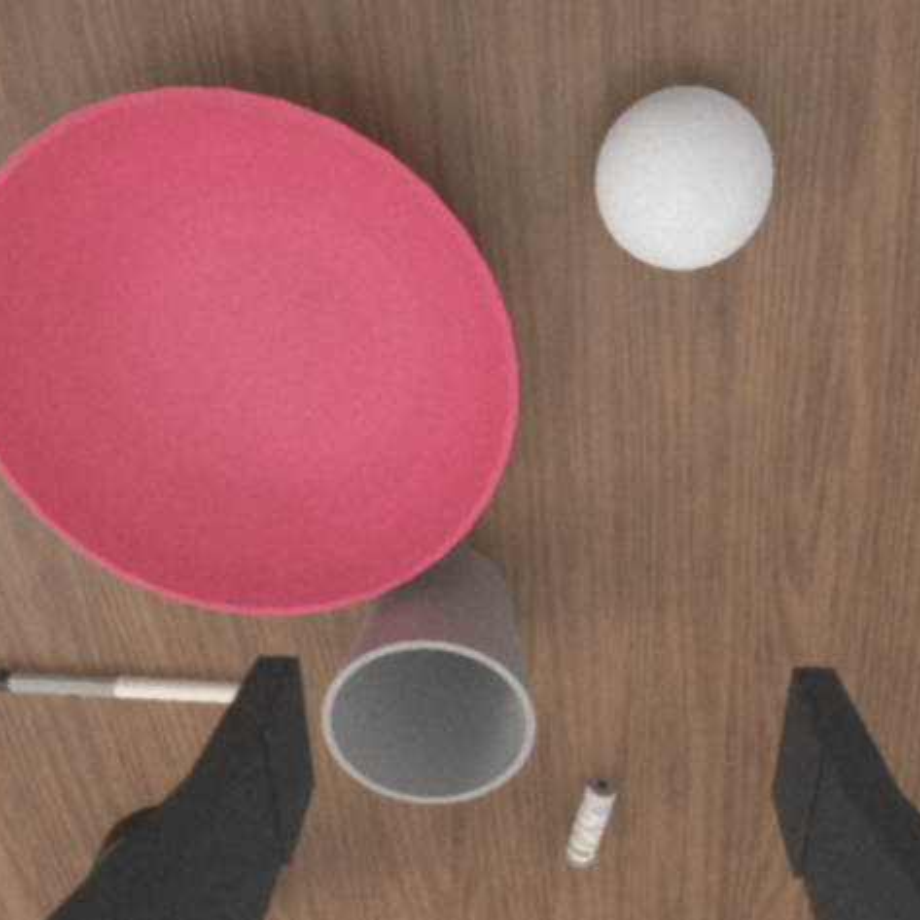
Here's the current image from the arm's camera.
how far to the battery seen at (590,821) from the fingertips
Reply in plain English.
That's about 35.7 cm.

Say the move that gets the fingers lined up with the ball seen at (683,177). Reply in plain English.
Shift 3.9 cm to the right and 4.1 cm up.

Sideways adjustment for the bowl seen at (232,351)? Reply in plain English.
That's 12.1 cm to the left.

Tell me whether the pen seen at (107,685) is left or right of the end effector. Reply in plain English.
That's left.

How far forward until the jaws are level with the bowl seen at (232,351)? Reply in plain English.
About 23.6 cm, forward only.

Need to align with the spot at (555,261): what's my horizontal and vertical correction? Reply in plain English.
0.1 cm to the right and 0.1 cm up, roughly.

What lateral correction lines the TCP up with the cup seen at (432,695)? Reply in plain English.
Roughly 4.9 cm to the left.

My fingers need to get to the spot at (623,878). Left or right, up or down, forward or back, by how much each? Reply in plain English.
Move 4.0 cm to the right, 32.8 cm down and 24.7 cm forward.

